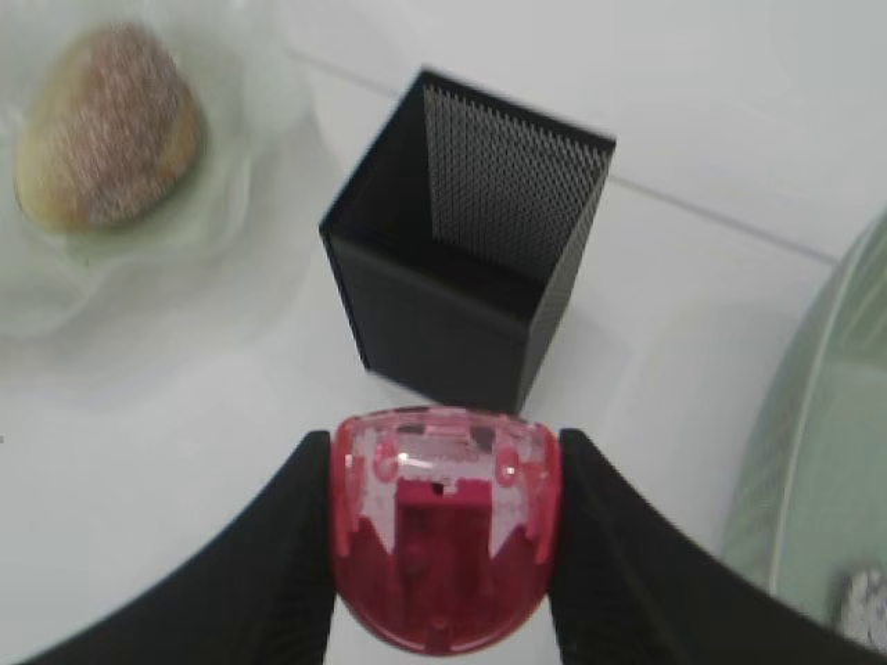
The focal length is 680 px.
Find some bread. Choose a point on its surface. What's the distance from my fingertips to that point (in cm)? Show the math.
Where the fingertips would meet: pixel (440, 449), depth ≈ 12.1 cm
Bread: pixel (108, 142), depth ≈ 29.2 cm
Ahead = object depth - fingertip depth = 29.2 - 12.1 = 17.1 cm
Right of the fingertips ≈ -14.3 cm
Down from the fingertips ≈ -9.6 cm
Distance = √(ahead² + right² + down²) = √(17.1² + (-14.3)² + (-9.6)²) = 24.3 cm
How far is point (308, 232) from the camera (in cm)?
33.7
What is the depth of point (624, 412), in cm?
29.2
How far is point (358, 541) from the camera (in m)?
0.098
